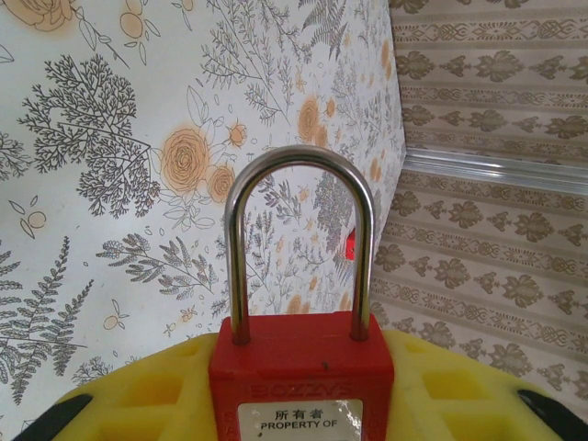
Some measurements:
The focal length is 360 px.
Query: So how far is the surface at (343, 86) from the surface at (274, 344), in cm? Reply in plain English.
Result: Around 39.8 cm.
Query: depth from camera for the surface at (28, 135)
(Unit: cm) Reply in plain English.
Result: Estimated at 14.4 cm.
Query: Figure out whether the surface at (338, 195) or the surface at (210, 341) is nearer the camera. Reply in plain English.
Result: The surface at (210, 341) is nearer the lens.
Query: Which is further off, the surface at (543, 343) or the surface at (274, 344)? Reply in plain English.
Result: Probably the surface at (543, 343).
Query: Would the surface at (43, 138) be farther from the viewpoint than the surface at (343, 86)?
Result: no
